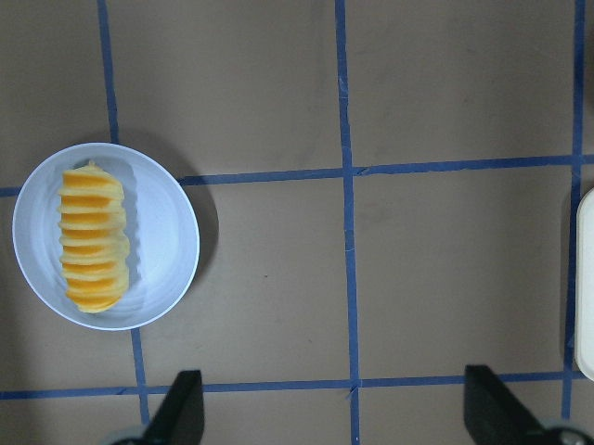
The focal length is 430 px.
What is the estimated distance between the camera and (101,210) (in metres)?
0.432

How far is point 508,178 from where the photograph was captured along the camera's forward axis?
1.487 ft

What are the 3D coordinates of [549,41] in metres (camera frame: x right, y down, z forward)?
(0.253, -0.183, 0.432)

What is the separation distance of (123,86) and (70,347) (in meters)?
0.303

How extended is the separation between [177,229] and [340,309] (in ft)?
0.654

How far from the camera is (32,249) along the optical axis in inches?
18.36

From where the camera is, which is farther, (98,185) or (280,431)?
(280,431)

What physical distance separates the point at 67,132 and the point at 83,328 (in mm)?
222

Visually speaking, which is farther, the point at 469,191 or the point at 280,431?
the point at 280,431

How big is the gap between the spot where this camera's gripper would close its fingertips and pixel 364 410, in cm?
37.7

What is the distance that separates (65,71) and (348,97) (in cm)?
29.9

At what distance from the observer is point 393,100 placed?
0.446 meters

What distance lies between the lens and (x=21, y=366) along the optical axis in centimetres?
50.5

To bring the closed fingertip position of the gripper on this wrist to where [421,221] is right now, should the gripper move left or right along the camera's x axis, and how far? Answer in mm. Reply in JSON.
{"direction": "right", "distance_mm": 120}

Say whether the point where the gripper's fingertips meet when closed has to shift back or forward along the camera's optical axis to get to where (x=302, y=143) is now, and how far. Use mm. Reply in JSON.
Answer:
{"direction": "forward", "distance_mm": 295}

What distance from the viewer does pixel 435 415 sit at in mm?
494

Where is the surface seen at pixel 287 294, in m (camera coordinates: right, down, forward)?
(-0.013, 0.080, 0.480)

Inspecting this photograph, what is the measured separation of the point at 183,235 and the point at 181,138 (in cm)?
10.4

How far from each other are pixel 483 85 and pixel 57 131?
1.482 feet

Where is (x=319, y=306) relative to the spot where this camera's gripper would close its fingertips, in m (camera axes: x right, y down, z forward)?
(0.011, 0.036, 0.320)

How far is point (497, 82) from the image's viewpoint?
44.0 cm

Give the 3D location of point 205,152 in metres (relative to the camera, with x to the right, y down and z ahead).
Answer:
(-0.100, -0.075, 0.461)

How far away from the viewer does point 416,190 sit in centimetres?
45.8

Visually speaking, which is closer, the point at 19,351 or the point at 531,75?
the point at 531,75

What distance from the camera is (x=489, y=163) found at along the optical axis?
45.2 cm
